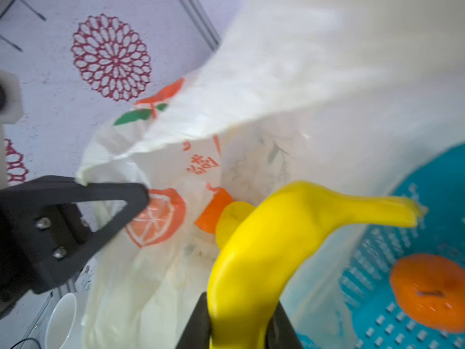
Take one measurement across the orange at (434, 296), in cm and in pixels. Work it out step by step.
Physical size ≈ 5.3 cm
Edges: (425, 326), (447, 259)
Apparent size = sqrt((447 - 425)^2 + (326 - 259)^2) = 71 px
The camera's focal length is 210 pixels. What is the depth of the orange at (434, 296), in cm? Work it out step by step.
Depth = focal length * physical size / apparent size = 210 * 5.3 / 71 = 15.7 cm
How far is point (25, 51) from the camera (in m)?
0.400
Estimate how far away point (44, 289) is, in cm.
13.8
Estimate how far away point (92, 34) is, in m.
0.463
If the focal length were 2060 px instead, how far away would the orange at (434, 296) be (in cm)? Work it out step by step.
Depth = focal length * physical size / apparent size = 2060 * 5.3 / 71 = 153.8 cm
